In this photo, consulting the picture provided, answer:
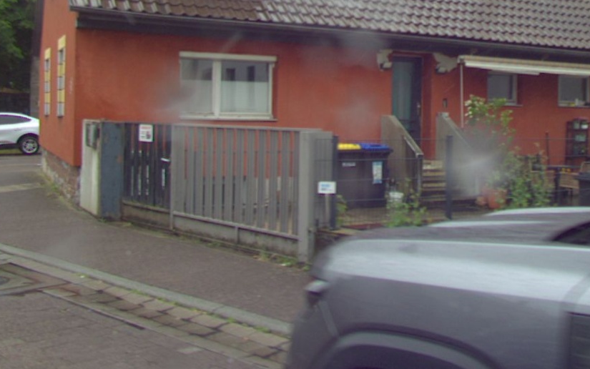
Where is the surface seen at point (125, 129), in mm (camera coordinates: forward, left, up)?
(10037, 2319, 742)

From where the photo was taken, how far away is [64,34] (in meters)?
12.5

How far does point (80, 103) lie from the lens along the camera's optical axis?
36.8 ft

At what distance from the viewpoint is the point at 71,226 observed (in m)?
10.5

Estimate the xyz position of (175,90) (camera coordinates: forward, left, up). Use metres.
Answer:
(11.71, 1.93, 1.49)

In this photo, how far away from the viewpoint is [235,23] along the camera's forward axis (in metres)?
11.3

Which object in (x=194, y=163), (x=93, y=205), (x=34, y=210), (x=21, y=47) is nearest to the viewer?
(x=194, y=163)

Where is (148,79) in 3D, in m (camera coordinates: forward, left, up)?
(11.53, 2.33, 1.64)

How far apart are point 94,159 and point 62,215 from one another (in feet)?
4.06

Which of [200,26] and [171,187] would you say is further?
[200,26]

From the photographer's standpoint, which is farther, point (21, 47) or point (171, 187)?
point (21, 47)

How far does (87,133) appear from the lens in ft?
33.8

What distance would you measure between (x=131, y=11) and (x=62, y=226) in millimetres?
3223

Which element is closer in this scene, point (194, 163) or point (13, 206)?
point (194, 163)

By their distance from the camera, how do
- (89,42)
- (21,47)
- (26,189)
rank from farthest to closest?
(21,47) → (26,189) → (89,42)

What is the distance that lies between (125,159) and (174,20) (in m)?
2.32

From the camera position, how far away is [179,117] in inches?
467

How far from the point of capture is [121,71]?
11.4 m

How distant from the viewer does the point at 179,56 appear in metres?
11.8

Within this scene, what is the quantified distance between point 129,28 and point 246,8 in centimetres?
191

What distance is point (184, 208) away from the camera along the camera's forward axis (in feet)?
29.9

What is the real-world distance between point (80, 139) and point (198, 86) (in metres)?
2.09

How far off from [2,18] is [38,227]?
2552 cm
